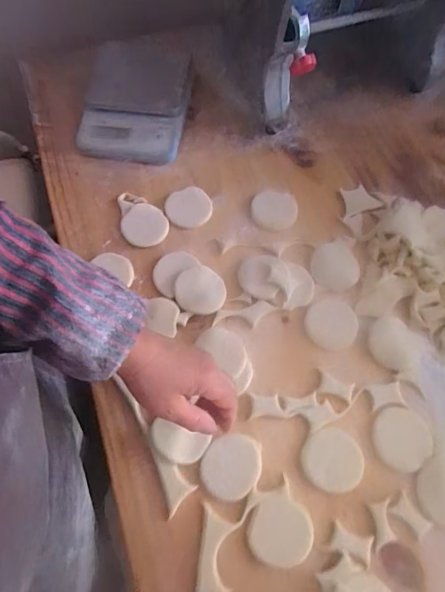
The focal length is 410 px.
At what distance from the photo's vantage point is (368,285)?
570mm

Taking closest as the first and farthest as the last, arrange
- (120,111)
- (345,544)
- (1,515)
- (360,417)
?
1. (1,515)
2. (345,544)
3. (360,417)
4. (120,111)

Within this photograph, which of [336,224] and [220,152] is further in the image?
[220,152]

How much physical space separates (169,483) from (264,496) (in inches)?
4.25

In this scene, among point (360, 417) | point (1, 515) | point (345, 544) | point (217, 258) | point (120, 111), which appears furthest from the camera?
point (120, 111)

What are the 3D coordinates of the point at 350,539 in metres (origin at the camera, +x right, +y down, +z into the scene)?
(0.139, 0.265, 0.446)

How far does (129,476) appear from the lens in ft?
1.55

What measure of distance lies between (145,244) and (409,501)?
46.2cm

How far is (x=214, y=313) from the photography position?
551 mm

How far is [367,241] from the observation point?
1.964 feet

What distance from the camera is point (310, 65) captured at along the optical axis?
0.55 metres

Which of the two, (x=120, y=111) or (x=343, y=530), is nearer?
(x=343, y=530)

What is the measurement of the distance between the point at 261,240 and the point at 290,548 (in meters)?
0.39

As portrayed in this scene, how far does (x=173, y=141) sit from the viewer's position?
0.66m

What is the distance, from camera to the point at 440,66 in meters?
0.67

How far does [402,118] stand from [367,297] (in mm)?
359

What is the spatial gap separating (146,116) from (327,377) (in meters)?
0.49

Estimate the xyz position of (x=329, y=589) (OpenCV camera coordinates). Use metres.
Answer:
(0.110, 0.302, 0.422)

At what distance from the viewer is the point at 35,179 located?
0.81 metres

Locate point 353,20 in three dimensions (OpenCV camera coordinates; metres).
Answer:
(0.205, -0.432, 0.643)

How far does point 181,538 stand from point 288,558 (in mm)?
116

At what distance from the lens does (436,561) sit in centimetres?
44.3

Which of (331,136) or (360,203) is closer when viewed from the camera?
(360,203)
